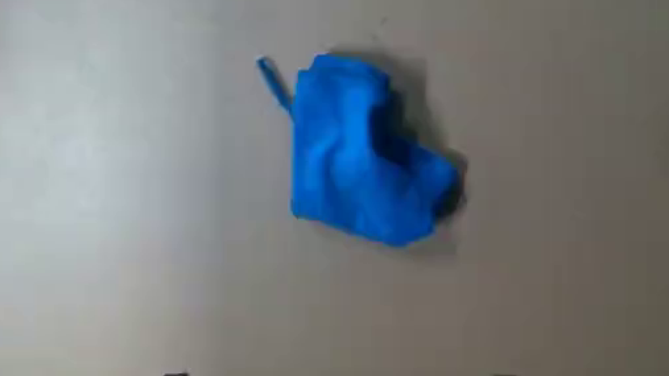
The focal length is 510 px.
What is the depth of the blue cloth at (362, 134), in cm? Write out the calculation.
Actual span ≈ 15.2 cm
Endpoints: (344, 55), (388, 244)
Span in the image = √((388 - 344)² + (244 - 55)²) = 194 px
Distance = focal length · actual span / span in the image = 510 · 15.2 / 194 = 40.0 cm
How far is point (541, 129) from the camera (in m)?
0.411
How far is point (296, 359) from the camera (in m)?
0.498
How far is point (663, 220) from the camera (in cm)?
43.0
